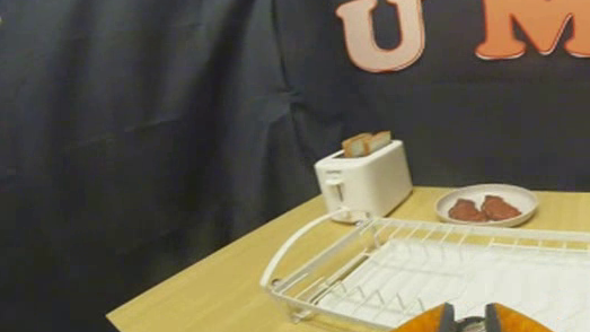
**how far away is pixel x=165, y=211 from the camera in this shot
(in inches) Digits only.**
39.3

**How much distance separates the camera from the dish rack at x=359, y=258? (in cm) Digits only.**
55.2

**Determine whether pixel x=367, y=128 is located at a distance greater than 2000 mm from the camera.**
No

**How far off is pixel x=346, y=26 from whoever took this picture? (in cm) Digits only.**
90.0

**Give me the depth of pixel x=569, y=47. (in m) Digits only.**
0.533

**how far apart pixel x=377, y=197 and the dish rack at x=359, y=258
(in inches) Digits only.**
6.4

